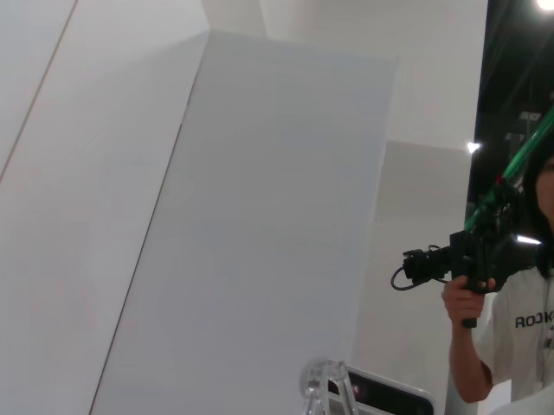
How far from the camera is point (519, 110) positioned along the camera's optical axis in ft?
14.163

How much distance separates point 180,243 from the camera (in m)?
0.945

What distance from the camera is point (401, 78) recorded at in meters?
2.250

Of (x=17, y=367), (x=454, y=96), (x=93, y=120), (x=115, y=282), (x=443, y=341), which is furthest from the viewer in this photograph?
(x=454, y=96)

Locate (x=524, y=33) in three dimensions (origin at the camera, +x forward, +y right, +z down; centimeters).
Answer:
(371.2, 176.5, -123.3)

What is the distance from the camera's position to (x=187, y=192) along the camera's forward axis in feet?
3.216

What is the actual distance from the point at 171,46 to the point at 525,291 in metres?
0.872

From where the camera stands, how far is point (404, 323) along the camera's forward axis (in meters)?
1.841

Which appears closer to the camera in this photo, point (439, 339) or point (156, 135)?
point (156, 135)

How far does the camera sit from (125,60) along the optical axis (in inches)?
31.08

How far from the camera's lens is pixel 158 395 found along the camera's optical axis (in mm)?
855

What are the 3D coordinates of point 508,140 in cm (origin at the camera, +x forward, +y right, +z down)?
(463.9, 207.0, -60.4)

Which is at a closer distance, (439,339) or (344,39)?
(439,339)

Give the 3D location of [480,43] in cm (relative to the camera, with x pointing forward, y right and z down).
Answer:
(230.3, 90.7, -72.0)

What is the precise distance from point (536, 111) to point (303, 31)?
2833 mm

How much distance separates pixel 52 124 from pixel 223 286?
0.403 m

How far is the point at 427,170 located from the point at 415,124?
0.216 m

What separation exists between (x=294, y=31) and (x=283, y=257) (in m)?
1.370

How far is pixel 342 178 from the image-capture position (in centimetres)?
97.6

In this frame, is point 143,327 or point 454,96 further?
point 454,96

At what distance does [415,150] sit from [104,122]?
158.2cm

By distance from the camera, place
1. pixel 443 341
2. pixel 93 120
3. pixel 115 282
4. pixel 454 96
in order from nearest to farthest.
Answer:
pixel 93 120, pixel 115 282, pixel 443 341, pixel 454 96

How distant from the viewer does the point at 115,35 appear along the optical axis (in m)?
0.750
